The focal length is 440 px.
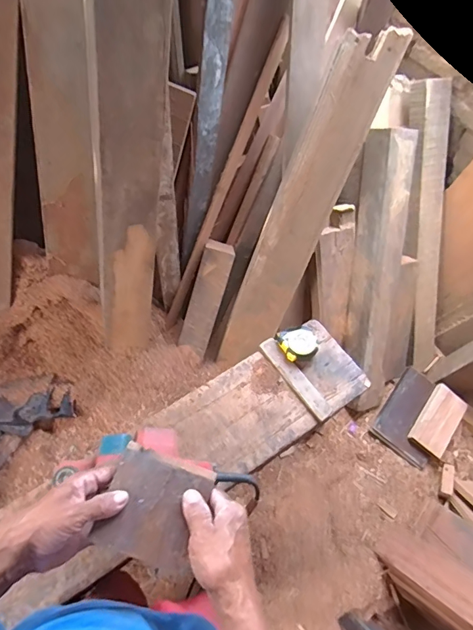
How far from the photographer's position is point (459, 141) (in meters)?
1.24

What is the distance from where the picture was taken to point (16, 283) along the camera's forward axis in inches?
39.72

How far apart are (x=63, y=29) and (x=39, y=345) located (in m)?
0.69

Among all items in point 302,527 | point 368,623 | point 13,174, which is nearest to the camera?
point 13,174

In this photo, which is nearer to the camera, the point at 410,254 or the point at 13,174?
the point at 13,174

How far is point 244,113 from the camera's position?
1012 mm

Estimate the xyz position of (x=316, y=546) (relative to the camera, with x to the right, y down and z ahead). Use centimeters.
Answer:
(22.3, 65.0, 121.8)

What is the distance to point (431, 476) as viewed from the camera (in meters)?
1.29

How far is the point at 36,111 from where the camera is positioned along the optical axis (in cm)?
75.4

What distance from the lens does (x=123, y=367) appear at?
106.6 cm

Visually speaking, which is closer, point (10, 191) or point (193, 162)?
point (10, 191)

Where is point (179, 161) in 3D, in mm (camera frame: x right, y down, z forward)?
(-129, -349, 986)

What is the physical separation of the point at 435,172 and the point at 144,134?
870 millimetres

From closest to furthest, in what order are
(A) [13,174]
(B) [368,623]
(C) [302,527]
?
(A) [13,174]
(B) [368,623]
(C) [302,527]

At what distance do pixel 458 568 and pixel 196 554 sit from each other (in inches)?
31.54

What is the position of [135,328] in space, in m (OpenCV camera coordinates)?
(-0.242, 0.032, 1.038)

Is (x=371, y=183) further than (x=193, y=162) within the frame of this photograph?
Yes

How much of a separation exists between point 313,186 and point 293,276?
0.24 meters

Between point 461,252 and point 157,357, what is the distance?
3.169 ft

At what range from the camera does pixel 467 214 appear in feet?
4.19

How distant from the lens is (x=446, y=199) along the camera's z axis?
1304mm

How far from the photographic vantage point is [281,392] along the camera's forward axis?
2.783 ft

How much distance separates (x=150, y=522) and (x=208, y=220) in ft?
2.59
